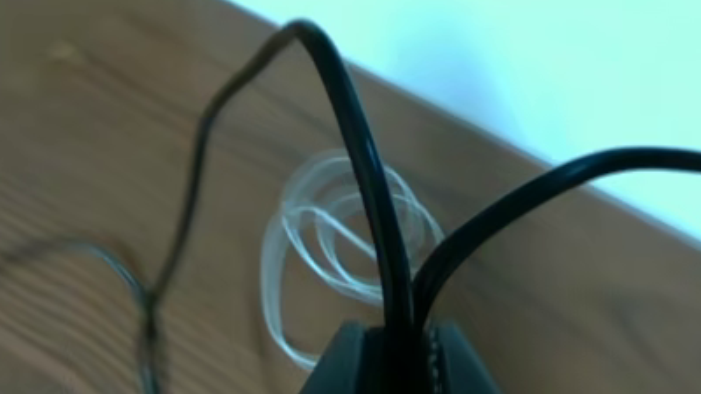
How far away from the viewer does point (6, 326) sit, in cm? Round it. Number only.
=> 40
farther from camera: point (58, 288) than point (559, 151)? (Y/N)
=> N
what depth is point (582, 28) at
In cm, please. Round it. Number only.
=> 40
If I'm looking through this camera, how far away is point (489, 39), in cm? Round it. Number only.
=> 45
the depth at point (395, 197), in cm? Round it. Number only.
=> 48
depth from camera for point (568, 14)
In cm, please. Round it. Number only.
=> 40
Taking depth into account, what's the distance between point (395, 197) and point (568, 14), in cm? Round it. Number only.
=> 20
